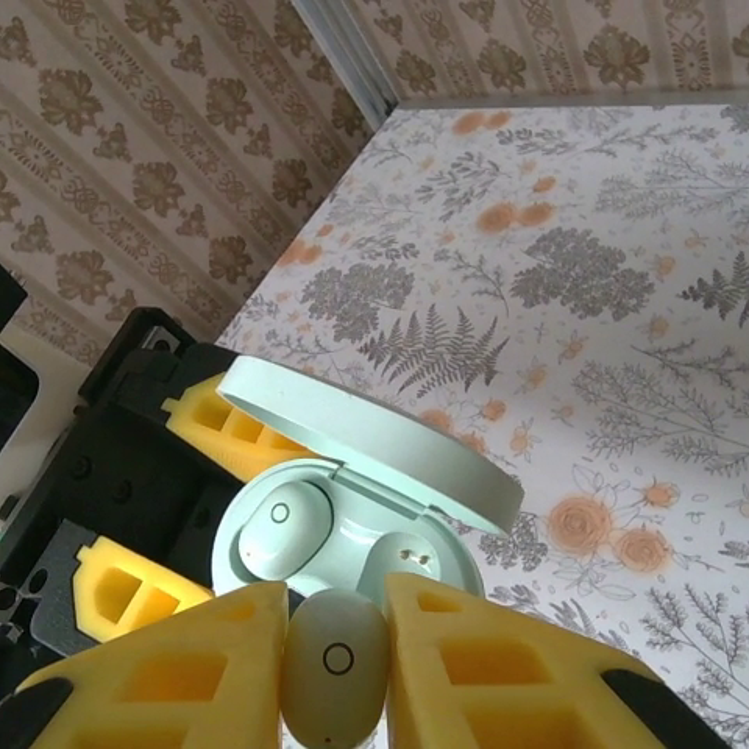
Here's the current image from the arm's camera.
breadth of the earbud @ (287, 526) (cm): 1.5
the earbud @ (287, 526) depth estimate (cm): 12.6
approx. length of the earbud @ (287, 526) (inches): 0.9
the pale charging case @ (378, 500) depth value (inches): 5.0
